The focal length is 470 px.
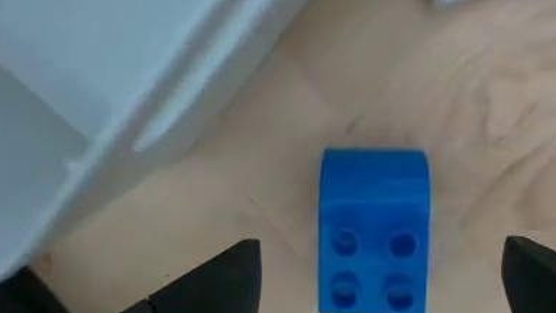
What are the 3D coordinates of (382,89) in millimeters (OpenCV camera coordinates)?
(33, -21, 143)

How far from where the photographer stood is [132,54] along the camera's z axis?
155mm

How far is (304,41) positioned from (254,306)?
83 mm

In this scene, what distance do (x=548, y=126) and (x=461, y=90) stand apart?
0.095ft

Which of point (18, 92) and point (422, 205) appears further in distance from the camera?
point (18, 92)

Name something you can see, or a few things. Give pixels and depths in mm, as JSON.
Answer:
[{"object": "small blue brick", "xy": [372, 232], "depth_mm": 130}]

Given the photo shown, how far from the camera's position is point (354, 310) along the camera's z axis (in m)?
0.136

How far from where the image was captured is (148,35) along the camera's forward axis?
154 millimetres

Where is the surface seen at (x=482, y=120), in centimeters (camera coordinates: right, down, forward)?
(6.3, -1.1, 13.8)

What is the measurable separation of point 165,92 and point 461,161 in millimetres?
95

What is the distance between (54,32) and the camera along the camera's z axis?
0.521 feet

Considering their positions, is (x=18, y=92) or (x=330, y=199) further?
(x=18, y=92)

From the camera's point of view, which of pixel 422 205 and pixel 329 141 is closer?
pixel 422 205

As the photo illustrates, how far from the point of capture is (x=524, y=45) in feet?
0.433

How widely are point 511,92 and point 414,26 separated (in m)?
0.035

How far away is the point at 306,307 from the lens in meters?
0.160

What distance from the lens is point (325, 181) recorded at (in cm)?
13.7

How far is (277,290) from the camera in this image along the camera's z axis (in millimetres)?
161
